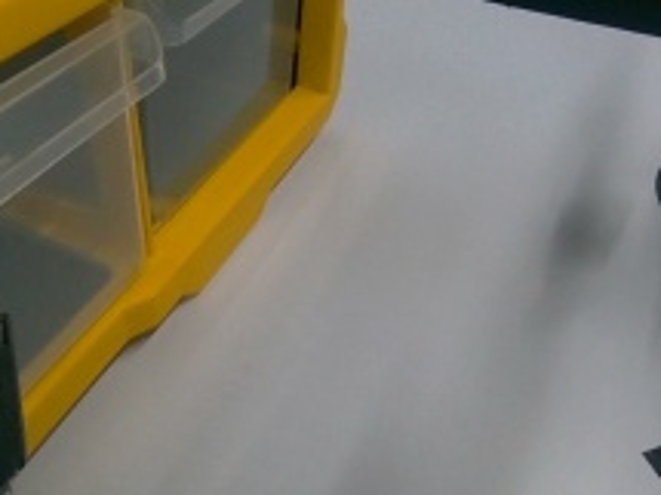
**quick check: the point at (447, 216) or the point at (570, 130) closer to cam?**
the point at (447, 216)

**quick check: the point at (225, 345) or the point at (508, 201) closer to cam?**
the point at (225, 345)

**quick check: the point at (462, 299) or the point at (13, 275) closer to cam?**
the point at (13, 275)

**Where along the depth axis is the point at (179, 19), counting from the camera (millimeters)?**
174 mm

**Compute the norm of the vector from the point at (225, 345) to the point at (179, 19). Give it in millimeters.**
103 mm

